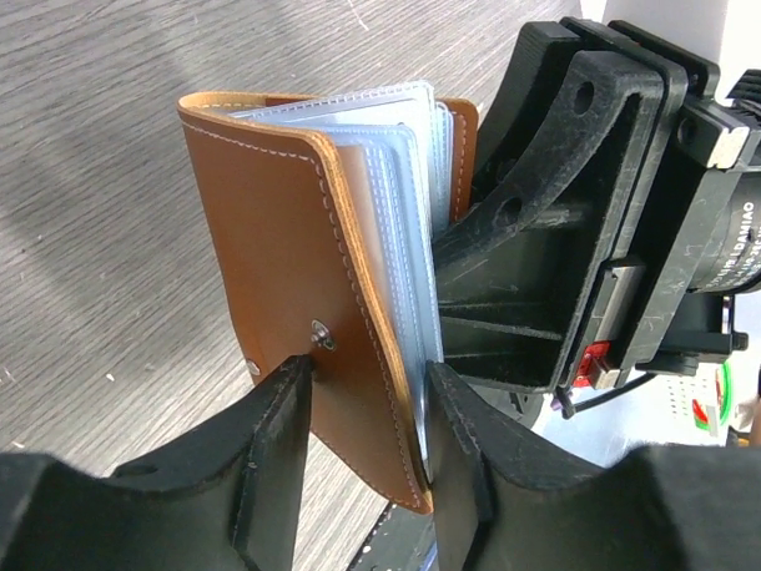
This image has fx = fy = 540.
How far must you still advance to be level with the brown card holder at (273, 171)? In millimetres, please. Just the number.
14
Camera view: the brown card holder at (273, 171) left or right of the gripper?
left
